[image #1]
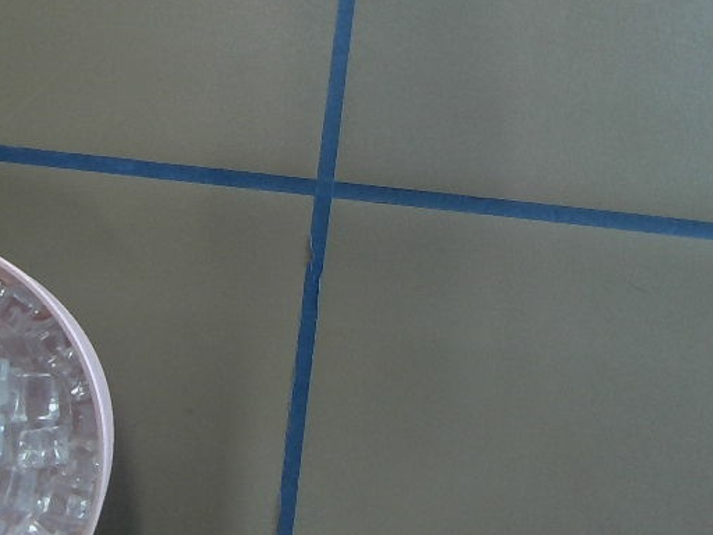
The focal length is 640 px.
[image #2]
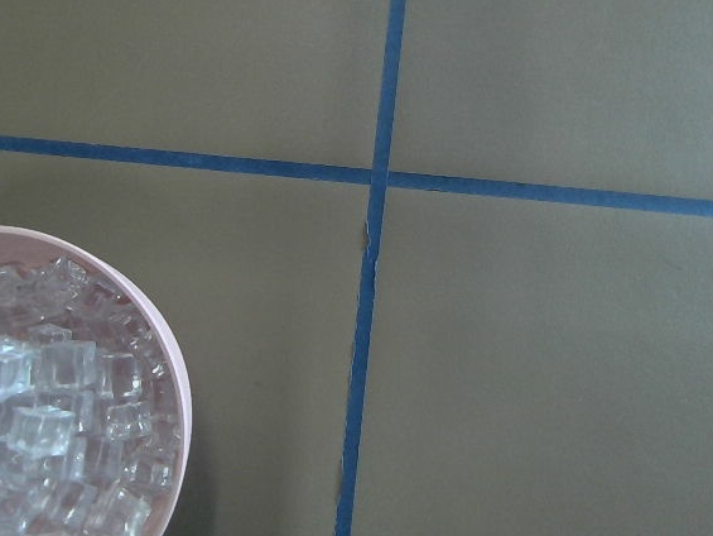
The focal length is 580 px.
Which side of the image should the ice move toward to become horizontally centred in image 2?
right
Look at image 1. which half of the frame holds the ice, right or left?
left
